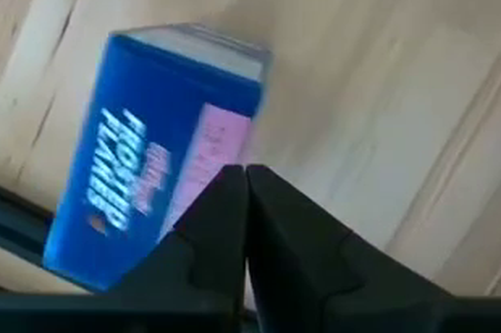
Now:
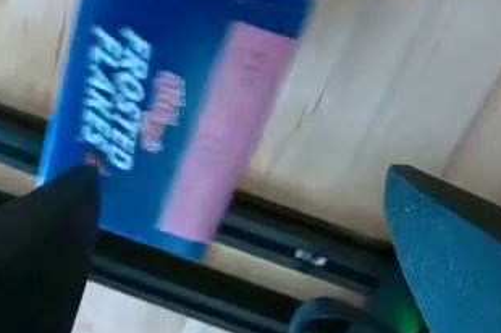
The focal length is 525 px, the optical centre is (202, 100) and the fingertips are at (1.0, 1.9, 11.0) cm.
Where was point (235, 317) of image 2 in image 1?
out of view
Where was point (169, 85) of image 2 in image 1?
[155, 155]
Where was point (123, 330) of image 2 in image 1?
out of view
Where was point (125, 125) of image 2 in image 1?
[121, 188]
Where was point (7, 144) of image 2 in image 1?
out of view
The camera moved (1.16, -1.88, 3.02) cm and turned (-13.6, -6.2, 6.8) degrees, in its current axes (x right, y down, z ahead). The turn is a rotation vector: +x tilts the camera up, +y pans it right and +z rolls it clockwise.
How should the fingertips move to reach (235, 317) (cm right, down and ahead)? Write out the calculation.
Match in image 1: out of view, so can't triangulate
Estimated depth ≈ 26.9 cm
Right of the camera = (x - centre x) * depth / focal length = (235 - 202) * 26.9 / 525 = 1.7 cm
Down from the camera = (y - centre y) * depth / focal length = (317 - 100) * 26.9 / 525 = 11.1 cm
From the fingertips = (right, down, depth) - fingertips = (1.7, 11.1, 26.9) - (1.0, 1.9, 11.0) = (0.7, 9.2, 15.9) cm
Between the fingers? no
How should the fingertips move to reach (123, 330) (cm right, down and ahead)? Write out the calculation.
Match in image 1: out of view, so can't triangulate
Estimated depth ≈ 30.4 cm
Right of the camera = (x - centre x) * depth / focal length = (123 - 202) * 30.4 / 525 = -4.6 cm
Down from the camera = (y - centre y) * depth / focal length = (330 - 100) * 30.4 / 525 = 13.3 cm
From the fingertips = (right, down, depth) - fingertips = (-4.6, 13.3, 30.4) - (1.0, 1.9, 11.0) = (-5.6, 11.4, 19.4) cm
Between the fingers? no
